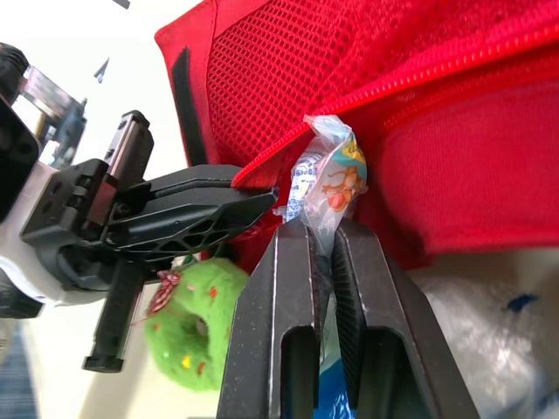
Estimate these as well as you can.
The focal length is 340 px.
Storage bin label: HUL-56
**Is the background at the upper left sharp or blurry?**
Blurry

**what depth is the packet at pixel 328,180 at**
Around 86 mm.

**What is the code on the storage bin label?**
HUL-56

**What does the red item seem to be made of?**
It seems to be made of fabric, with a mesh panel.

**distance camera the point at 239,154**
Around 148 mm.

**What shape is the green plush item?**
It is a rounded ring, like a wreath or doughnut.

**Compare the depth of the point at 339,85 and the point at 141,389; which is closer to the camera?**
The point at 339,85.

